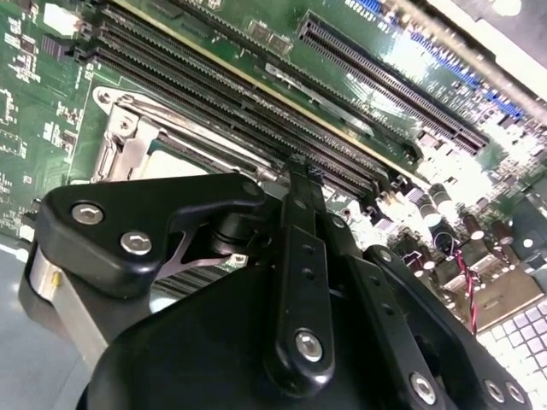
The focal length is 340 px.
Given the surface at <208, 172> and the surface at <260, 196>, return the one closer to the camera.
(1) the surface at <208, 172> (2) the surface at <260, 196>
(2)
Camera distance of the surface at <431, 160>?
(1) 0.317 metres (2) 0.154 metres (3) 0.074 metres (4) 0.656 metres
(2)
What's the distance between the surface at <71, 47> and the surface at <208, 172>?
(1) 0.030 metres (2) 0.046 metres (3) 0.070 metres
(3)
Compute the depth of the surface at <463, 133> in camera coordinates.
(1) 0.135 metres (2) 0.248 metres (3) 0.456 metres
(1)
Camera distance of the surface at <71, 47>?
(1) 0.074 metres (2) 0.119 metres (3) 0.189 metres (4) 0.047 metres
(2)
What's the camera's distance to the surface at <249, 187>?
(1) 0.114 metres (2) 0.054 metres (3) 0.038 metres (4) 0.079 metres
(1)
